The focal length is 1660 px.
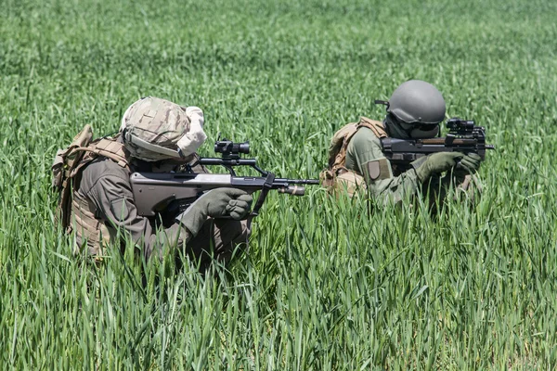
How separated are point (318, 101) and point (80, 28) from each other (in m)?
15.6

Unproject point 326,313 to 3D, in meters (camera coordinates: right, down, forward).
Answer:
(0.19, 0.50, 6.52)

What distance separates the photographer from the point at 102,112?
15.5 meters

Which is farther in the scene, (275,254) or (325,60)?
(325,60)

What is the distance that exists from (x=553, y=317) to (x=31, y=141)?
639 cm

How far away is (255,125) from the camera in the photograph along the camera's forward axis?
14117 mm

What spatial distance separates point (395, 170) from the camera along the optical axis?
9914 millimetres

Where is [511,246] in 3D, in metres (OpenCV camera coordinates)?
(1.18, 0.31, 8.38)

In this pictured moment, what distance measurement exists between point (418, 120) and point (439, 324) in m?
2.34

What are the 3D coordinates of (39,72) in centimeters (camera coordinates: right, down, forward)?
(-340, -160, 2362)

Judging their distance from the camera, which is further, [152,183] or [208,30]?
[208,30]

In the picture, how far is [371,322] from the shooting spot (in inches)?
250

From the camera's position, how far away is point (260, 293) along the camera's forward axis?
22.6 ft

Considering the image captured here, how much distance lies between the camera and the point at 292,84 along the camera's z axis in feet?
68.0

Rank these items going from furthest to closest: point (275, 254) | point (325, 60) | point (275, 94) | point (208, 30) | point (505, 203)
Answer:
point (208, 30)
point (325, 60)
point (275, 94)
point (505, 203)
point (275, 254)

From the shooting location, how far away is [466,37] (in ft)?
120

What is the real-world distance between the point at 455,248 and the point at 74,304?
2.02 m

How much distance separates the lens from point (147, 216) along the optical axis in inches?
303

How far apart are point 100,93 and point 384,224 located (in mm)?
11035

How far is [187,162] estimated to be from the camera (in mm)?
7801

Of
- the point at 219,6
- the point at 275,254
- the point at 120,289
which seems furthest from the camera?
the point at 219,6

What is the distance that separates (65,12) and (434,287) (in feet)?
106

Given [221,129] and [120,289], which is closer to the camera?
[120,289]
